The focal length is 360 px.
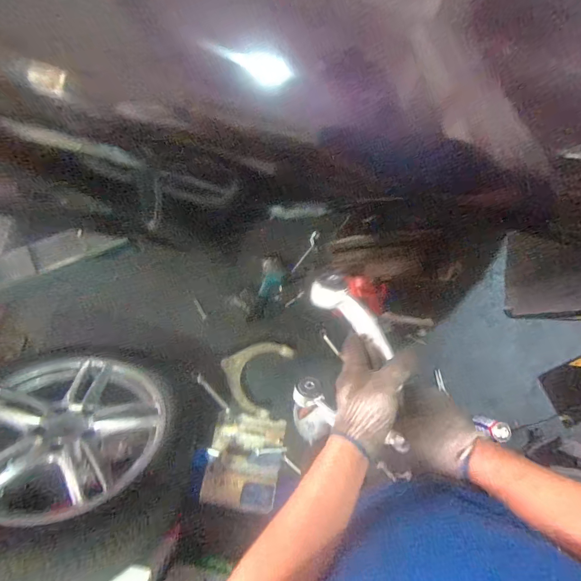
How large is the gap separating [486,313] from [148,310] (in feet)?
4.456

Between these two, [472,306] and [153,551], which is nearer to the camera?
[153,551]

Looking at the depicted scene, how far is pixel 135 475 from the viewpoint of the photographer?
1.010 metres

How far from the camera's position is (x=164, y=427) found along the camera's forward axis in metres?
1.126

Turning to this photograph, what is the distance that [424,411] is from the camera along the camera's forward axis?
1.526 ft

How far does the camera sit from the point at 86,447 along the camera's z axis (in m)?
0.977

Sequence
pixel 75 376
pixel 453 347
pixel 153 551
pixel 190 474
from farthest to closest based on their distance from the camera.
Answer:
pixel 453 347
pixel 190 474
pixel 75 376
pixel 153 551

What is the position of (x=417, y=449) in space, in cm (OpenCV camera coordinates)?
(15.8, 19.8, 45.1)

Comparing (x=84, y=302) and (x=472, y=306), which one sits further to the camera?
(x=472, y=306)

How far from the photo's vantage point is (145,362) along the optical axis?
4.253 feet

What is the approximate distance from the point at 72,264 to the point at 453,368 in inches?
56.78

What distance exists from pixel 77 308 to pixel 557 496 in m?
1.253

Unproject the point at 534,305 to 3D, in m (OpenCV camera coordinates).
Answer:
(0.686, 0.043, 1.018)

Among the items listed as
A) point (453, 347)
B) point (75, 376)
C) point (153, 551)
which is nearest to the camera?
point (153, 551)

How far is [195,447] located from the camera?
4.514ft

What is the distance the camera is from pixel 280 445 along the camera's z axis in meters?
1.427

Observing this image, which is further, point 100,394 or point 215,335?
point 215,335

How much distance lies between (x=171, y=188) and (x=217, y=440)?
0.966 metres

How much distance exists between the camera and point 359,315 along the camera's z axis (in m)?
0.512

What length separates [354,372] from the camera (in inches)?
18.18

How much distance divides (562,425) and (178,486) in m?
1.457

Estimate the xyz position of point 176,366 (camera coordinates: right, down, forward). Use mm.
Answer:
(-434, 286, 1371)

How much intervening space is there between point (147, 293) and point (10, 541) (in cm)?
78.0
